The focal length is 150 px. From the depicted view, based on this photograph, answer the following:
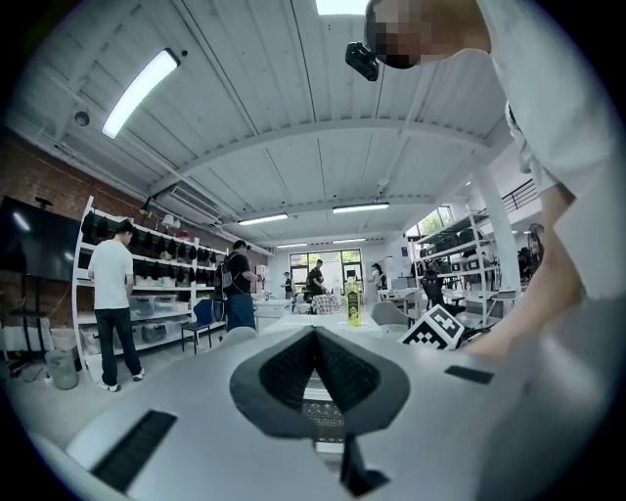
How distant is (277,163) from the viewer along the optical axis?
210.1 cm

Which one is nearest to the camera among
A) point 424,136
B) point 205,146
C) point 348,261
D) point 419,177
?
point 424,136

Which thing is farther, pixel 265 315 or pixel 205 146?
pixel 265 315

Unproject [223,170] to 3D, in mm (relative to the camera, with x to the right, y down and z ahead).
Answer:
(-1452, -1362, 2068)

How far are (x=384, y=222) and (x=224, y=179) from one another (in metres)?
4.475

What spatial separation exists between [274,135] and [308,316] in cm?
194.5

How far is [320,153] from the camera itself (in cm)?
193.8

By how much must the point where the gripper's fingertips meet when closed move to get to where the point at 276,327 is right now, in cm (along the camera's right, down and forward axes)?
(-14.2, 24.0, 42.3)

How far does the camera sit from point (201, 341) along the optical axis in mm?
2181

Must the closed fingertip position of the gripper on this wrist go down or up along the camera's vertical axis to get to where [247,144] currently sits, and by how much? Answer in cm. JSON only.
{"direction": "up", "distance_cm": 141.0}

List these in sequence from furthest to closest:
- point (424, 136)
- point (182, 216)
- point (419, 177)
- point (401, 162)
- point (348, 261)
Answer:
point (348, 261) → point (182, 216) → point (419, 177) → point (401, 162) → point (424, 136)

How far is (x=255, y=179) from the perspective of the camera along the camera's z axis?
7.936 ft

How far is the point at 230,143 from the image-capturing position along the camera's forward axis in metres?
1.579

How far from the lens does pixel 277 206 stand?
3446 millimetres

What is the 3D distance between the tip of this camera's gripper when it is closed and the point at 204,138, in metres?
2.452

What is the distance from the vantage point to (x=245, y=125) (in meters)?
1.370

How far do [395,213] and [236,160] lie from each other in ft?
13.315

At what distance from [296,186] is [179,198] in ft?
7.285

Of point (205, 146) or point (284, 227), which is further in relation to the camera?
point (284, 227)

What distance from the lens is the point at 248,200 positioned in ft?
10.036

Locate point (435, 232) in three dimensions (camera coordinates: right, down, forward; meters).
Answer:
(2.540, -0.407, 2.466)

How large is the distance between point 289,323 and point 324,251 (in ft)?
13.788

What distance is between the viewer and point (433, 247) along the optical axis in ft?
8.733

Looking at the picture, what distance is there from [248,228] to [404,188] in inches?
168.42

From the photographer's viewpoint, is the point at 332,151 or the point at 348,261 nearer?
the point at 332,151

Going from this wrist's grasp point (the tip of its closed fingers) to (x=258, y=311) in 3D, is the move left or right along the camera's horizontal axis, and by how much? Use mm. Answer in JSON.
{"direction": "left", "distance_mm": 876}

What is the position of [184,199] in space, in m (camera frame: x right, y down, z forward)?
(-2.324, -0.982, 2.140)
